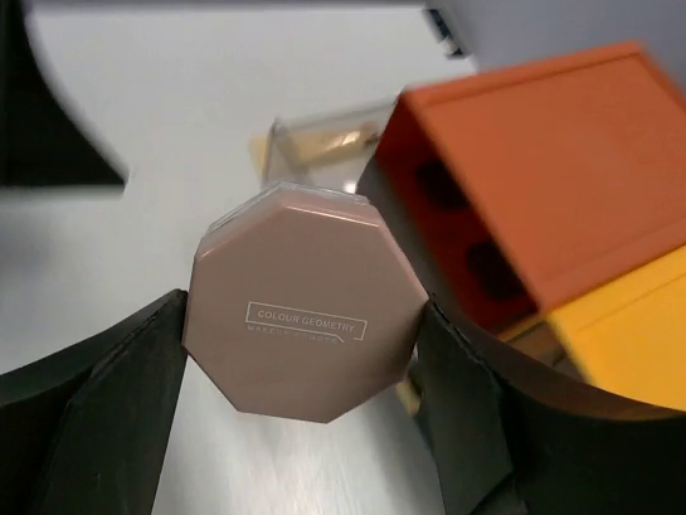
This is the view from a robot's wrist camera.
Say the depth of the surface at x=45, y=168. about 0.256 m
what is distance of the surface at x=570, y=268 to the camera about 0.286 m
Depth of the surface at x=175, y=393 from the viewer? about 0.132 m
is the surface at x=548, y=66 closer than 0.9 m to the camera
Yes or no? yes
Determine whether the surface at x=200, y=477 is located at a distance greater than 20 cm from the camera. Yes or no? yes
